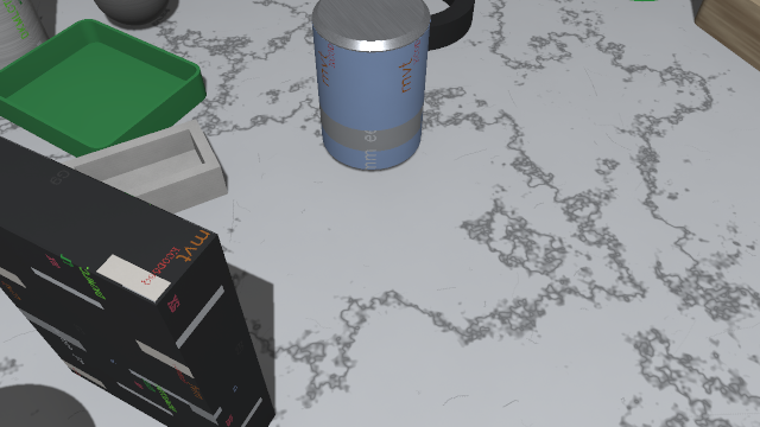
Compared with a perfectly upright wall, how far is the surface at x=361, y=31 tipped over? approximately 90°
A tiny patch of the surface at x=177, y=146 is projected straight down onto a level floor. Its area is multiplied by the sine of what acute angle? approximately 0°
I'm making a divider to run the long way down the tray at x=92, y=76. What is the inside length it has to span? approximately 12.7 cm
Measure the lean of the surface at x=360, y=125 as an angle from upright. approximately 0°
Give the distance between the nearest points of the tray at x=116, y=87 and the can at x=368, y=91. approximately 10.4 cm
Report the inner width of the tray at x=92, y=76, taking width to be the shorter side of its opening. approximately 10.2 cm
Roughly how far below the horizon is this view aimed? approximately 51°
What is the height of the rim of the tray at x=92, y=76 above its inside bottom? approximately 2.1 cm
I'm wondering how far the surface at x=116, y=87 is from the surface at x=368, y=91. approximately 23.5 cm
